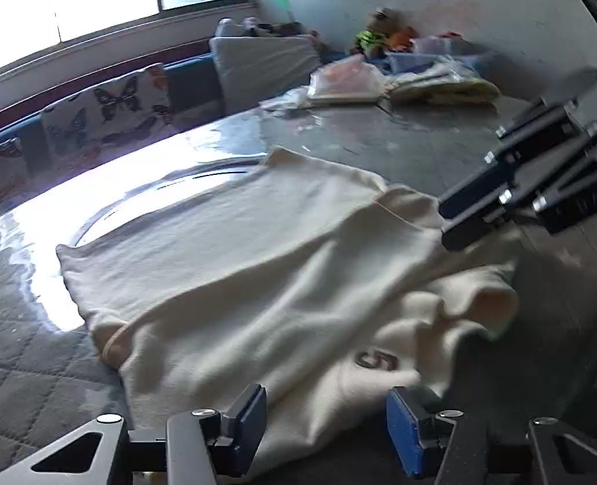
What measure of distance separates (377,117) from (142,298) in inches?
18.49

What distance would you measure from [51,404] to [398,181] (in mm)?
349

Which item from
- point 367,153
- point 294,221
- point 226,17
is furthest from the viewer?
point 226,17

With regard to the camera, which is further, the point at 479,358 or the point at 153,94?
the point at 153,94

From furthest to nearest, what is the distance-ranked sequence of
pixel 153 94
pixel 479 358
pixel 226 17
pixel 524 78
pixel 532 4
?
pixel 226 17 > pixel 153 94 > pixel 524 78 > pixel 532 4 > pixel 479 358

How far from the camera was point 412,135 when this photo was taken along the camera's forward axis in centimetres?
53.3

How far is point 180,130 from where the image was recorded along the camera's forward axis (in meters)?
2.01

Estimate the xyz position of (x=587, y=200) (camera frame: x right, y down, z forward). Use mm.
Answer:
(136, -24, 170)

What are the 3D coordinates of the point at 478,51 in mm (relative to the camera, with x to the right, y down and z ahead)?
(786, -879, 1685)

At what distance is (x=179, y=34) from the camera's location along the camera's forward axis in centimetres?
255.3

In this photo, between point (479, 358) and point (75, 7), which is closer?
point (479, 358)

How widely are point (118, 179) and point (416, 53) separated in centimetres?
156.0

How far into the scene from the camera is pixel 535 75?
1539mm

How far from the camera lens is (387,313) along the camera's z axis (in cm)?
22.3

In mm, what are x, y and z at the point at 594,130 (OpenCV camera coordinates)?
(152, -63, 181)

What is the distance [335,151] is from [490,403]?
0.38 m

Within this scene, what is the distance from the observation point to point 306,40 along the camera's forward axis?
221.4 centimetres

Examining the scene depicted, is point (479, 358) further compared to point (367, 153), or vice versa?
point (367, 153)

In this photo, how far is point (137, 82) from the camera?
1.79 m

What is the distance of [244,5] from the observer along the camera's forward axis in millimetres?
2762

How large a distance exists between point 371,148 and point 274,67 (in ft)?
5.86

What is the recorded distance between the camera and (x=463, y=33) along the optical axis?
1725mm

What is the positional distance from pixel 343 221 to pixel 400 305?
3.60 inches
